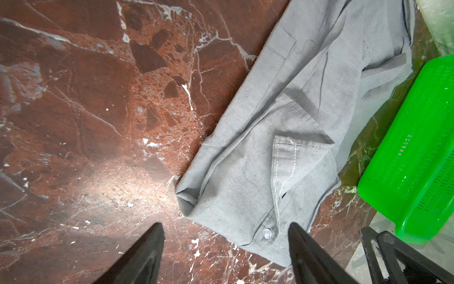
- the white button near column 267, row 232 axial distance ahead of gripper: 3.2in.
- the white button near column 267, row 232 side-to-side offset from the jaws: Right 2.3in.
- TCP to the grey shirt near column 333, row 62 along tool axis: 6.6in.
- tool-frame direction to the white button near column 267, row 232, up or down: Down.
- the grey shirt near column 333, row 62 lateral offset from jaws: Right 5.7in.
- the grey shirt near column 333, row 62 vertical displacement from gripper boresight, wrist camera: Up 3.2in.
